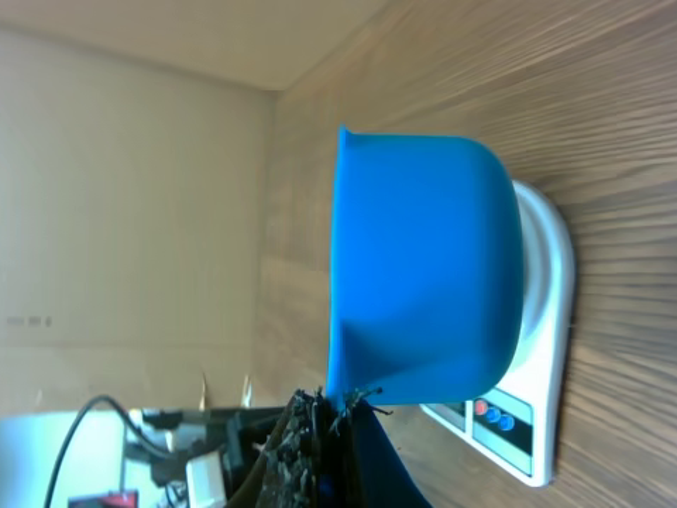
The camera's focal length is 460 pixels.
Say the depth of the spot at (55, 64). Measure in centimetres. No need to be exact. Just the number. 88
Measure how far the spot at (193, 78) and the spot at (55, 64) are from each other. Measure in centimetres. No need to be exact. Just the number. 26
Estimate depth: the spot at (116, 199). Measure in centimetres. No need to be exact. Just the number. 96
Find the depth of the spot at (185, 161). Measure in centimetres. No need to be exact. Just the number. 100
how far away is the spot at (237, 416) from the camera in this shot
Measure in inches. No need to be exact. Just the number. 16
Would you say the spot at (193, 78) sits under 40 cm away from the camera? no
